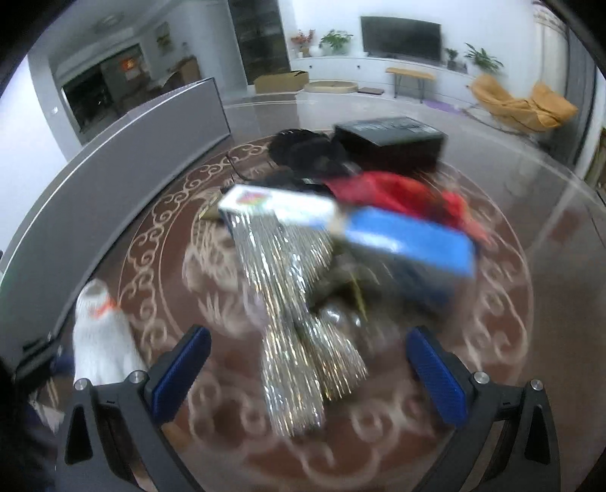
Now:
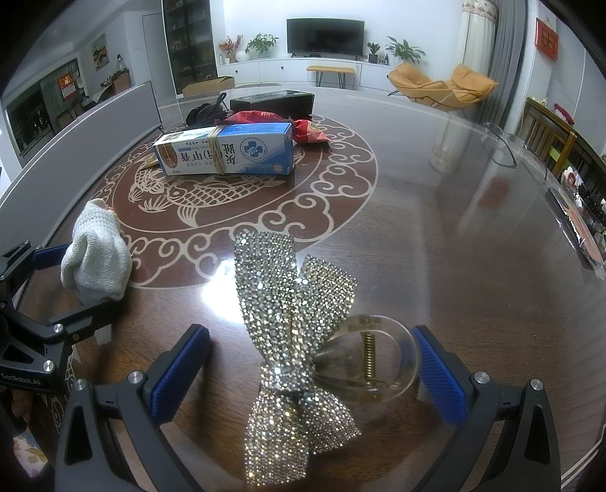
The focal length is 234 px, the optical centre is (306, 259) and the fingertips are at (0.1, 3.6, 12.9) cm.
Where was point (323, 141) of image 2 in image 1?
[478, 239]
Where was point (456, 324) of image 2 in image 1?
out of view
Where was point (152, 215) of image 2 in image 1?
[222, 336]
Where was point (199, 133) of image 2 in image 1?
[306, 213]
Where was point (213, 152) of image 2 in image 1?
[331, 255]
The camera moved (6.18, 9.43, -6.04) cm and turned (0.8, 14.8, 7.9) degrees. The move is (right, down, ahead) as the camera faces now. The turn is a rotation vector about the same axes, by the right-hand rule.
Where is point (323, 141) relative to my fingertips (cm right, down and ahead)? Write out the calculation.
In image 1: (478, 239)
Lens distortion: too large to triangulate
Depth ~ 21.6 cm
Right of the camera ~ 1.7 cm
Down from the camera ~ -12.1 cm
From the fingertips = (right, down, depth) - fingertips = (1.7, -12.1, 21.6) - (0.1, 3.6, 12.9) = (1.6, -15.7, 8.7) cm
Between the fingers? no
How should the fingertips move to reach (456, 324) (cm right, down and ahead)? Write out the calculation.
In image 1: out of view, so can't triangulate
Depth ~ 11.3 cm
Right of the camera ~ 8.8 cm
Down from the camera ~ 3.8 cm
From the fingertips = (right, down, depth) - fingertips = (8.8, 3.8, 11.3) - (0.1, 3.6, 12.9) = (8.7, 0.2, -1.6) cm
Between the fingers? no
